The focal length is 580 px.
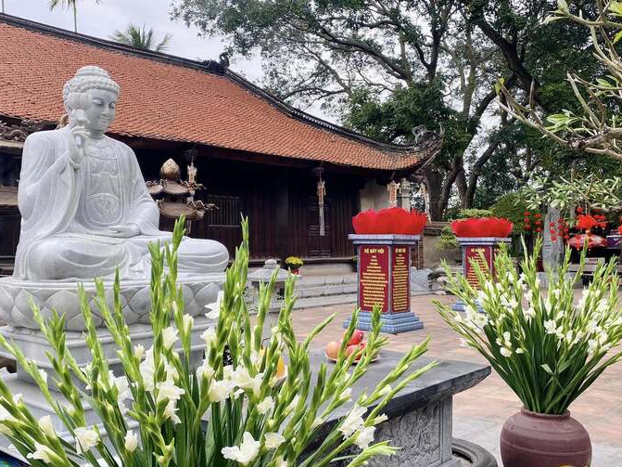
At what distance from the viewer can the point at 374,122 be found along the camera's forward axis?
57.8ft

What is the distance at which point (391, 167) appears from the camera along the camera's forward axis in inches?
531

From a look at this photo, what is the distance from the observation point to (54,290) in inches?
114

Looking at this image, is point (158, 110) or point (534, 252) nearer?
point (534, 252)

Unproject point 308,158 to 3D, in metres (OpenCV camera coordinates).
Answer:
(-0.06, -1.56, 12.01)

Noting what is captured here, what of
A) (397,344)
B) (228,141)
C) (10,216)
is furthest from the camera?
(228,141)

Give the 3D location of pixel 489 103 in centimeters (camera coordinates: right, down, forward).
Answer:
(636, -461, 2080)

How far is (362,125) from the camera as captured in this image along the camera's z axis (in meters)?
17.8

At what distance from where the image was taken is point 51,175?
3.46 m

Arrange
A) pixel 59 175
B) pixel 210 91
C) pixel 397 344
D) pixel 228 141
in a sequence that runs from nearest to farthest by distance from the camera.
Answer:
pixel 59 175 < pixel 397 344 < pixel 228 141 < pixel 210 91

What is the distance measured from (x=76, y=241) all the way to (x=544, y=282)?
1358 centimetres

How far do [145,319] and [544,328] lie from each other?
2.05 m

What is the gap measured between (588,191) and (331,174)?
896cm

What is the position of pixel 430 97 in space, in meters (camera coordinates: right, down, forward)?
(3.39, -3.84, 16.56)

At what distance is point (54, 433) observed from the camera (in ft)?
3.29

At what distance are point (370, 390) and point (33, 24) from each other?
13.5 metres

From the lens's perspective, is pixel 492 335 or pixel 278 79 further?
pixel 278 79

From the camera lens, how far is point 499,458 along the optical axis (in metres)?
3.51

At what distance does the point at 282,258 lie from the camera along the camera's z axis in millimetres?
12664

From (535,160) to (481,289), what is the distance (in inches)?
712

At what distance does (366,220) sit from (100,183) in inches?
204

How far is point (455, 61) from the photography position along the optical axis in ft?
69.7

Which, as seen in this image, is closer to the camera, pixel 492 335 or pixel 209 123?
pixel 492 335
